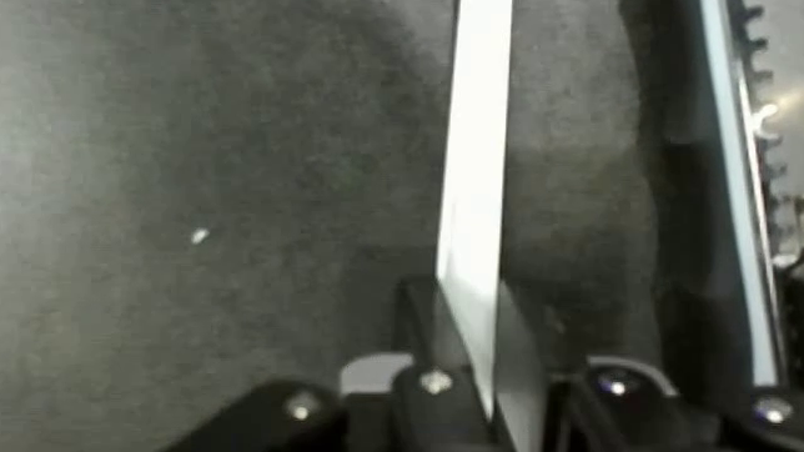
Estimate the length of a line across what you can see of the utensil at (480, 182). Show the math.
Real span ~ 1.1 cm
Endpoints: (443, 181), (504, 184)
Span in the image = sqrt((504 - 443)**2 + (184 - 181)**2) = 61 px
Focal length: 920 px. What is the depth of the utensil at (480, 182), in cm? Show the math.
Distance = focal length * real span / span in the image = 920 * 1.1 / 61 = 16.6 cm
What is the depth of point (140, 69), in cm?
16.1
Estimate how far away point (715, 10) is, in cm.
13.9
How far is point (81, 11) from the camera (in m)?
0.159
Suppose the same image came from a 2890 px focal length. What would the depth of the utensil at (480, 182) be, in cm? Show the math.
Distance = focal length * real span / span in the image = 2890 * 1.1 / 61 = 52.1 cm
